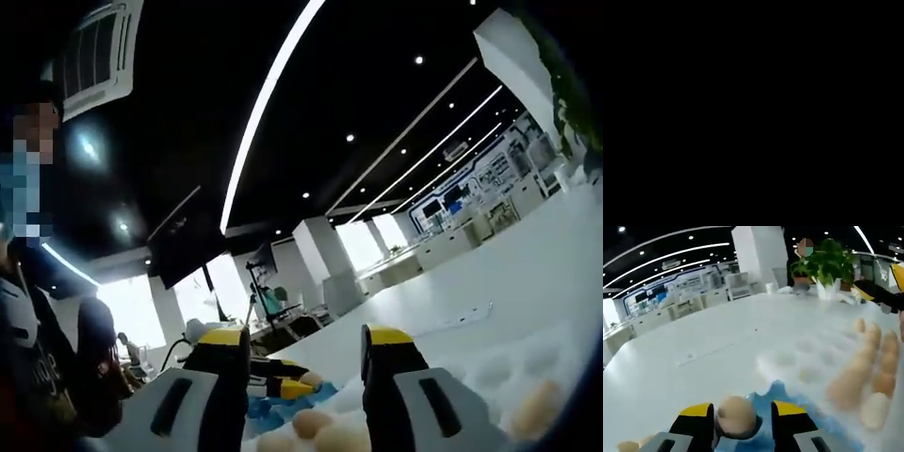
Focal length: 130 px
Of the table at pixel x=692, y=357 and the white tray at pixel x=816, y=354, the one with the larger depth is the table.
Along the camera's viewing axis, the potted plant at pixel x=825, y=264 is 46.2 centimetres out.
Of the egg tray at pixel x=780, y=394 and the spot at x=811, y=310, the one with the larger depth is the spot at x=811, y=310.
In the real scene, the potted plant at pixel x=825, y=264 and the white tray at pixel x=816, y=354 are separated by 50.0 centimetres, point to point.
